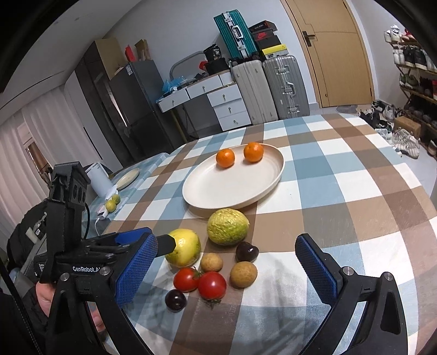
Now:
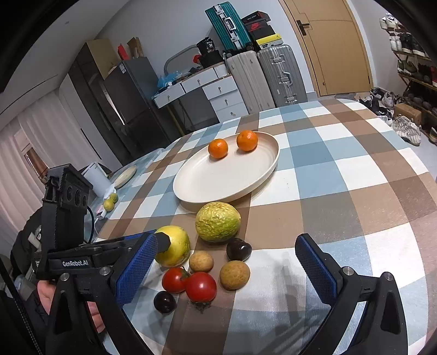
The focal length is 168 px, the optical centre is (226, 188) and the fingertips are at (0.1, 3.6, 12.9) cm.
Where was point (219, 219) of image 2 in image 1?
[231, 224]
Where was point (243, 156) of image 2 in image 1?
[249, 167]
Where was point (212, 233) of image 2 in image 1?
[223, 237]
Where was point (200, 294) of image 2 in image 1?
[211, 291]
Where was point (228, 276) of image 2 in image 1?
[239, 274]
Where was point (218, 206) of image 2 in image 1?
[229, 212]
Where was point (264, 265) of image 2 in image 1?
[269, 266]
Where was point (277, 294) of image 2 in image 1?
[281, 291]
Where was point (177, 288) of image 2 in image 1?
[189, 286]
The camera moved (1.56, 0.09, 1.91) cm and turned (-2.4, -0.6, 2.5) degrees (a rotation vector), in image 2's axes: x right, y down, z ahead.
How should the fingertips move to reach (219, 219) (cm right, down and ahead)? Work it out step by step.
In image 1: (231, 224)
Lens distortion: small
Corrected for the turn = (231, 224) rotated by (2.4, 0.6, -2.5) degrees = (234, 216)
Parallax in x = 234 - 219 = 15 px
Pixels from centre = 234 - 226 = 8 px
Depth = (focal length * move right - pixels from centre * move ahead) / parallax = (168 * 1.56 - 8 * 1.91) / 15 = (262.08 - 15.28) / 15 = 246.8 / 15 = 16.5 cm
Right of the camera = (x - centre x) * depth / focal length = (219 - 226) * 16.5 / 168 = -0.7 cm
Down from the camera = (y - centre y) * depth / focal length = (219 - 188) * 16.5 / 168 = 3.0 cm
From the fingertips = (right, down, depth) - fingertips = (-0.7, 3.0, 16.5) - (0.1, 3.6, 12.9) = (-0.8, -0.6, 3.6) cm
Is that point where the fingertips would close? no
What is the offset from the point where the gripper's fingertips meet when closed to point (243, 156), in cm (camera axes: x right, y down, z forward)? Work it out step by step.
In image 1: (249, 167)
Lens distortion: small
Corrected for the turn = (249, 167) rotated by (2.4, 0.6, -2.5) degrees = (250, 159)
Parallax in x = 250 - 243 = 7 px, too small to triangulate
Depth ≈ 31.2 cm
Right of the camera ≈ 3.2 cm
Down from the camera ≈ -6.1 cm
From the fingertips = (right, down, depth) - fingertips = (3.2, -6.1, 31.2) - (0.1, 3.6, 12.9) = (3.1, -9.7, 18.3) cm
Is that point where the fingertips would close? no
